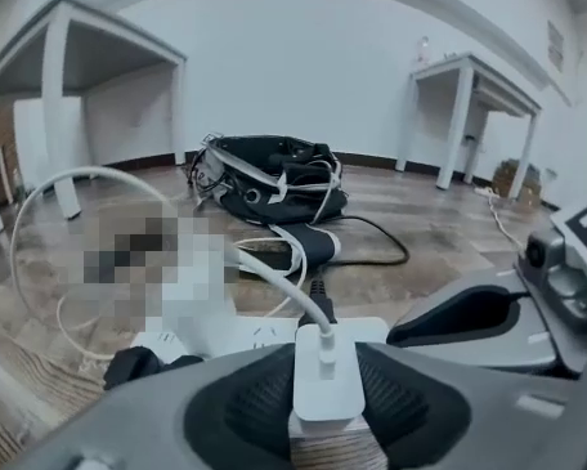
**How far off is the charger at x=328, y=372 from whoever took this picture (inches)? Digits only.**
3.1

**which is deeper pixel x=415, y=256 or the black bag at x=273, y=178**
black bag at x=273, y=178

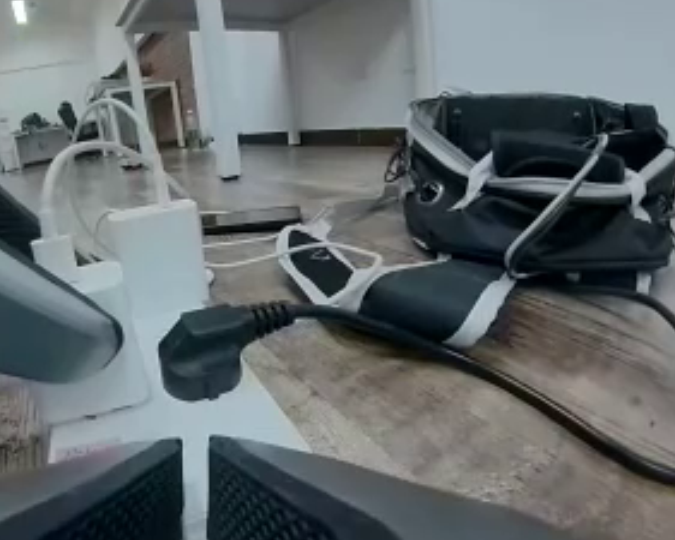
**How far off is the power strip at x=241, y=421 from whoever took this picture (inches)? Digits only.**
5.3

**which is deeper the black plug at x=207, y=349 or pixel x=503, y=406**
pixel x=503, y=406

